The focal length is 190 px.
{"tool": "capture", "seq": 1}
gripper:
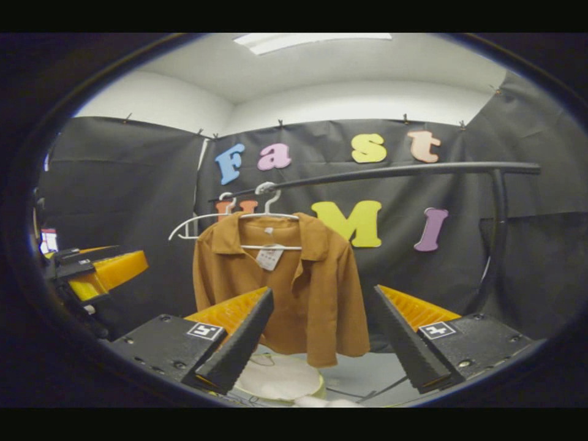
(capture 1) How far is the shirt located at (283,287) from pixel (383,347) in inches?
45.1in
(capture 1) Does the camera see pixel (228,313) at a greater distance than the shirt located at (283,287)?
no
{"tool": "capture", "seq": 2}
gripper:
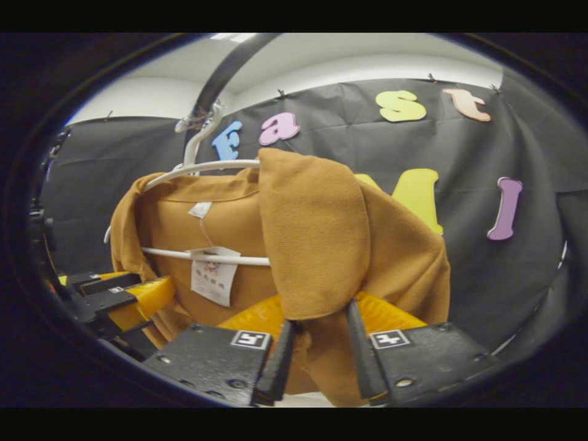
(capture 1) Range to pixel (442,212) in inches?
25.4in
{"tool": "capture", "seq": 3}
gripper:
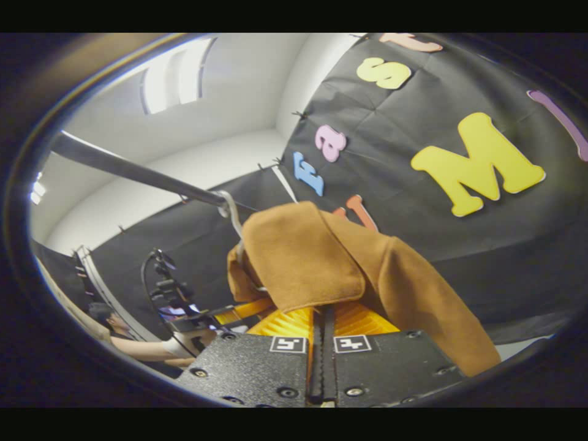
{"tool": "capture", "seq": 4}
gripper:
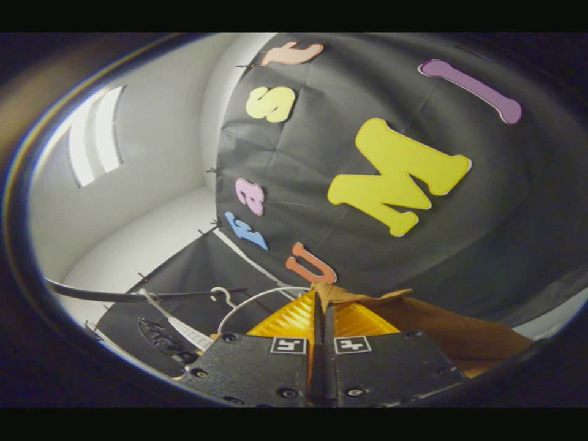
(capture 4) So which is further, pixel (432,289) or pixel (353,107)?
pixel (432,289)
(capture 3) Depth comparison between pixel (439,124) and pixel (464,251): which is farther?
pixel (464,251)
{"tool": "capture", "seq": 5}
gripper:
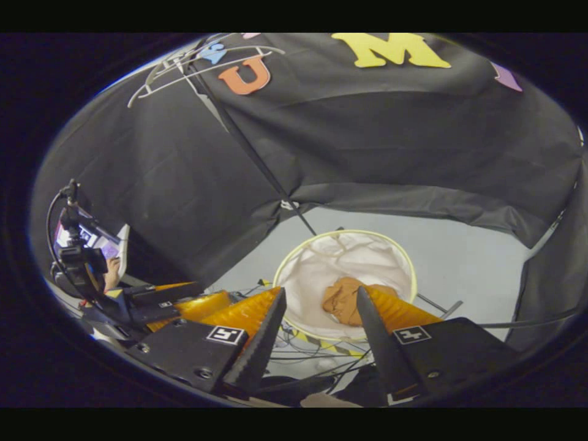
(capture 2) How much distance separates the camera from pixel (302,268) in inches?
4.5in
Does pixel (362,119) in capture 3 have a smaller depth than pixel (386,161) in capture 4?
no
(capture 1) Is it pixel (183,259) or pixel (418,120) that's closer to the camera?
pixel (418,120)
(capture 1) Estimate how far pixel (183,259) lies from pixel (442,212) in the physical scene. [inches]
58.1in
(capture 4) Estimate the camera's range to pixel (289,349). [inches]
2.4in
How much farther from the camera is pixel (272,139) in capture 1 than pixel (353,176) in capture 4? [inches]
24.0in
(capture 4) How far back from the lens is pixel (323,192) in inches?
22.3in
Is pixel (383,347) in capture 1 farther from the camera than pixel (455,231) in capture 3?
yes
